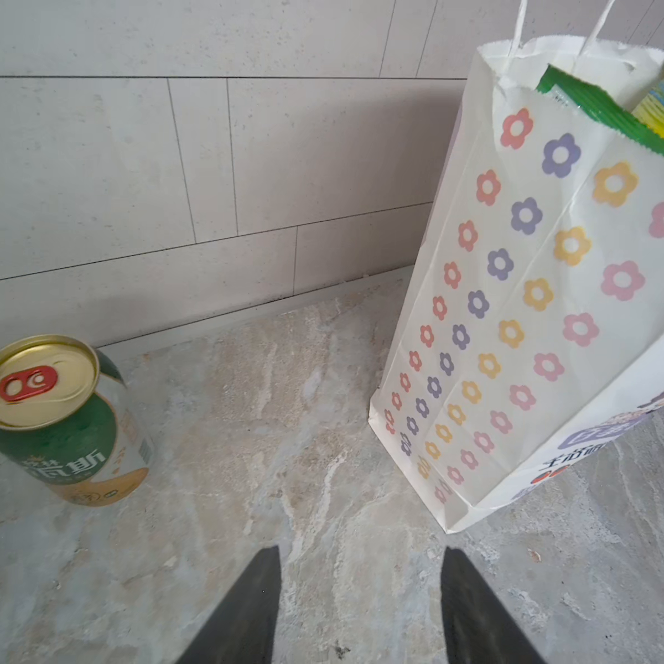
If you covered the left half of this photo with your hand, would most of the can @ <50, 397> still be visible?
no
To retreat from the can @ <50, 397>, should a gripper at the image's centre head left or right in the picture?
right
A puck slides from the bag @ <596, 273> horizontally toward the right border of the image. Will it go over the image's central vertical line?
no
